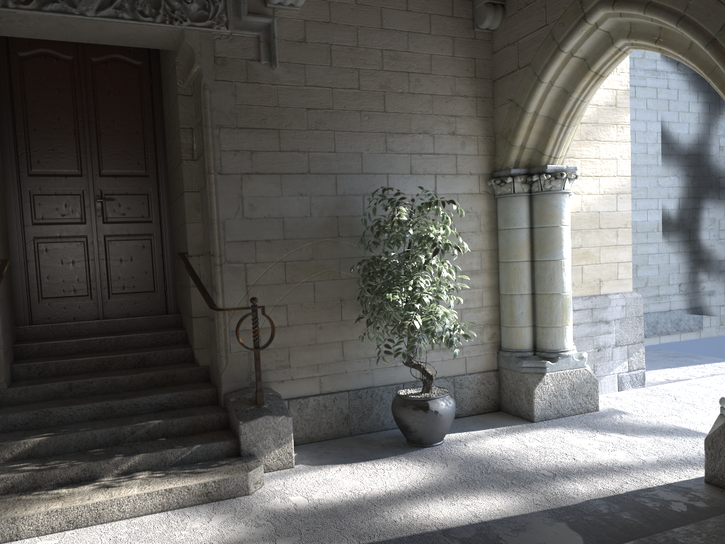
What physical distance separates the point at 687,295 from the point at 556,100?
2.26m

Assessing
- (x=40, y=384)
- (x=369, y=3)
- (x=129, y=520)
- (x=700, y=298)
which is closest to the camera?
(x=129, y=520)

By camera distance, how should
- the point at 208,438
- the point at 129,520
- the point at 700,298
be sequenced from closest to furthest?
the point at 129,520, the point at 208,438, the point at 700,298

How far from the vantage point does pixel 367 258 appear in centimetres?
415

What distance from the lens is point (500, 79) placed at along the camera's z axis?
4386 millimetres

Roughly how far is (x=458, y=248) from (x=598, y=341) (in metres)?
1.96

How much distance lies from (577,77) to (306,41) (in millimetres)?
1708

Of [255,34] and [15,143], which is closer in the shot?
[255,34]

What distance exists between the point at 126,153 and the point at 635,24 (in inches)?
137

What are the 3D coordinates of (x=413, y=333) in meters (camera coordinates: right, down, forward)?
(0.28, 0.18, 3.51)

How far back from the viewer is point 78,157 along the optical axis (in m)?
4.52

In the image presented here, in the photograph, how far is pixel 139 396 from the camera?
3.78 m

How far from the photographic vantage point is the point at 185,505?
10.1ft

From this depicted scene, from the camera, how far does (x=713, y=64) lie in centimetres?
309

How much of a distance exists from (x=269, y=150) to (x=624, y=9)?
213cm

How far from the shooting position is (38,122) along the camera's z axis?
173 inches

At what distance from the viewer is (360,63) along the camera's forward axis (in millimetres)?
4062

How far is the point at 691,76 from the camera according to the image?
5101 mm

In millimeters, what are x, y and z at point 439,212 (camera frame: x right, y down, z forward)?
(493, -571, 4024)

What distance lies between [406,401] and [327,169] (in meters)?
1.54

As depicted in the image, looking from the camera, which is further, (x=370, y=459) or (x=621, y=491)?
(x=370, y=459)

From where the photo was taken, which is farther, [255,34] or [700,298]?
[700,298]

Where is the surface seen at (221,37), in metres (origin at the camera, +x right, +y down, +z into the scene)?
(-0.83, -1.55, 3.70)
